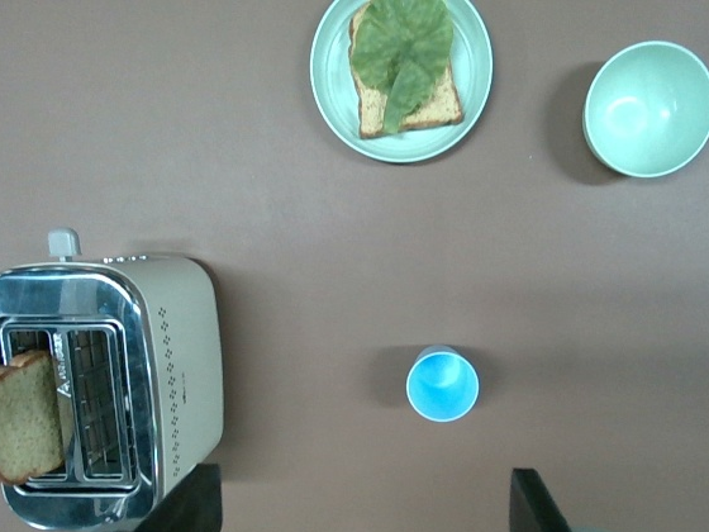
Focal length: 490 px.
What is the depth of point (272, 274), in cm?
59.4
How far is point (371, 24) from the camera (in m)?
0.524
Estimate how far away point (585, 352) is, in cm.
60.1
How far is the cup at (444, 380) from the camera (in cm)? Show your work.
Actual size ≈ 8.9 cm
Edges: (426, 418), (459, 353)
Size in pixels = √((459 - 426)² + (418 - 353)²) = 73 px
Depth = focal length · actual size / size in pixels = 490 · 8.9 / 73 = 59.7 cm
